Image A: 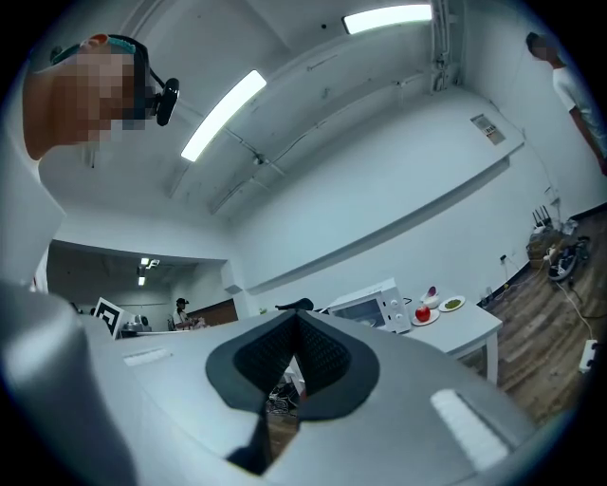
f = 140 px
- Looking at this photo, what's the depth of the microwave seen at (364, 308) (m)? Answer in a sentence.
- The z-distance from the camera to the microwave seen at (364, 308) is 0.89 metres.
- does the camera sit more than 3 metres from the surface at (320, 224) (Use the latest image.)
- Nope.
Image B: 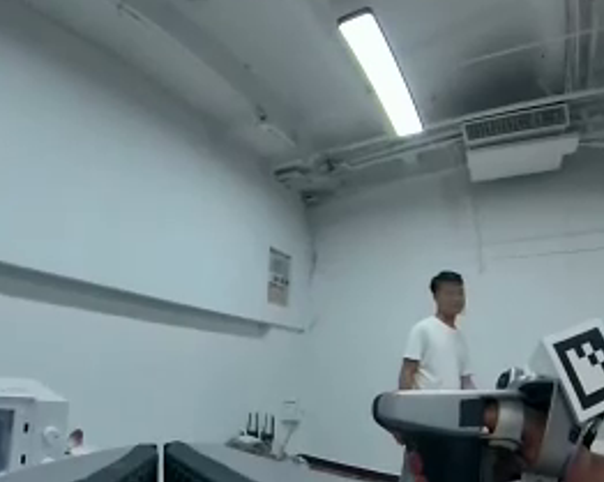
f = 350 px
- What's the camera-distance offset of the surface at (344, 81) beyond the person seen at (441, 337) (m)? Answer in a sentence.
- The distance from the camera to the surface at (344, 81) exceeds that to the person seen at (441, 337) by 0.65 metres.
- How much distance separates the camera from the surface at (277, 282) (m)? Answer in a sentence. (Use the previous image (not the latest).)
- The surface at (277, 282) appears at a camera distance of 2.37 metres.
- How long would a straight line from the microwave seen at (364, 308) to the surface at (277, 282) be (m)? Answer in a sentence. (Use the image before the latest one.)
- distance from the microwave seen at (364, 308) to the surface at (277, 282) is roughly 1.73 metres
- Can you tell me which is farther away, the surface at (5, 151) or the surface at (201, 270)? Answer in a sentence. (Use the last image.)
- For the surface at (5, 151) versus the surface at (201, 270), the deeper object is the surface at (201, 270).
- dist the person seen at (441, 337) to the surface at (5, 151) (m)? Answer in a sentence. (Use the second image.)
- The direct distance between the person seen at (441, 337) and the surface at (5, 151) works out to 2.72 metres.
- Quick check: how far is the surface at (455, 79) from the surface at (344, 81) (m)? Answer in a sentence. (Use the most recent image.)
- Taking depth into account, the surface at (455, 79) and the surface at (344, 81) are 0.94 metres apart.
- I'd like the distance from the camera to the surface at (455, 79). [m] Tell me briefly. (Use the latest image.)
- The surface at (455, 79) sits 2.97 metres from the camera.
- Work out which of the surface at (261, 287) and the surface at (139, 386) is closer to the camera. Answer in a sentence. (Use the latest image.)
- The surface at (261, 287) and the surface at (139, 386) differ in depth, and the closer of them is the surface at (139, 386).
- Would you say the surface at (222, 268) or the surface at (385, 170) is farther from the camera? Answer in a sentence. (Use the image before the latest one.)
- Between the surface at (222, 268) and the surface at (385, 170), the object deeper in the scene is the surface at (222, 268).
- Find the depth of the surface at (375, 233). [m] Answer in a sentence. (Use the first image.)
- The surface at (375, 233) has a depth from the camera of 1.70 metres.
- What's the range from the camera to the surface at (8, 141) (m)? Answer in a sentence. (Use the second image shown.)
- From the look of it, the surface at (8, 141) is 1.32 metres from the camera.
